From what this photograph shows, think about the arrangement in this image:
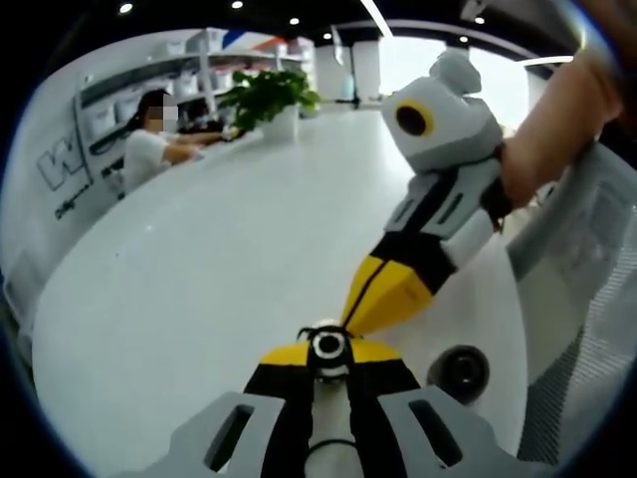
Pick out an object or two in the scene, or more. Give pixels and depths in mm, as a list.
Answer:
- small wheel [328, 346]: 124 mm

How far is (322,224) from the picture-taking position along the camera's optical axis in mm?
256

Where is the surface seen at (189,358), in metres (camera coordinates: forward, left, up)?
(0.132, 0.114, -0.096)

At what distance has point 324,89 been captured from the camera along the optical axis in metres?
3.915

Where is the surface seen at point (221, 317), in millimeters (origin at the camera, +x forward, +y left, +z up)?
(165, 92, -65)

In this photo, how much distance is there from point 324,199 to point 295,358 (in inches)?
9.83

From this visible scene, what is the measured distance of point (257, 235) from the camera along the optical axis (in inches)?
9.95

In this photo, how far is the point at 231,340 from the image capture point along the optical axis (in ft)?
0.483

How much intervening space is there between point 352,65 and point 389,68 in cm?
318.1

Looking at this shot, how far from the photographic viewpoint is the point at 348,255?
0.211 m

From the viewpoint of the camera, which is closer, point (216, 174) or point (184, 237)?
point (184, 237)

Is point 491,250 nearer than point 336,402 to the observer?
No

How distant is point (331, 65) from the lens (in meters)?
3.496

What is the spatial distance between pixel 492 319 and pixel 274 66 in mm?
3869

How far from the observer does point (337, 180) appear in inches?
13.91

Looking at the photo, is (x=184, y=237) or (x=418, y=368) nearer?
(x=418, y=368)

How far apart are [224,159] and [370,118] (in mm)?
854

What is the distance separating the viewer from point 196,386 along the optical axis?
11.3 centimetres
